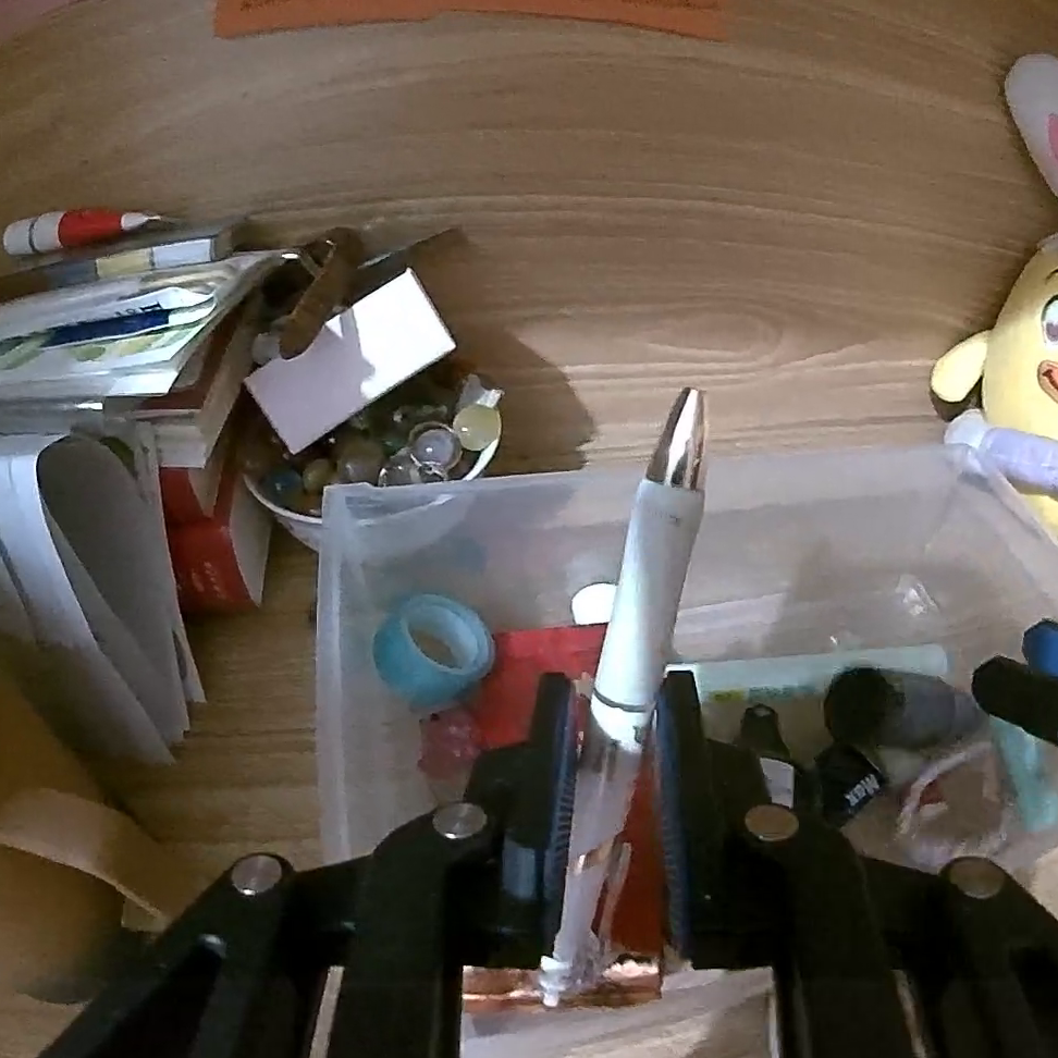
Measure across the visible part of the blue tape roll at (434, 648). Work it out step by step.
Actual size ~ 3.8 cm
Edges: (390, 608), (472, 690)
Size in the image = sqrt((472 - 390)**2 + (690 - 608)**2) = 116 px
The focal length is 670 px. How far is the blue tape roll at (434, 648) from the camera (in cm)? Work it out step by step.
Depth = focal length * actual size / size in the image = 670 * 3.8 / 116 = 21.9 cm
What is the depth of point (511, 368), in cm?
31.9
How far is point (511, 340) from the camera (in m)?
0.308
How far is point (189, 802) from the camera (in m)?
0.183
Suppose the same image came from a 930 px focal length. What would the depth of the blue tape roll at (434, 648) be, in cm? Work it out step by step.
Depth = focal length * actual size / size in the image = 930 * 3.8 / 116 = 30.5 cm
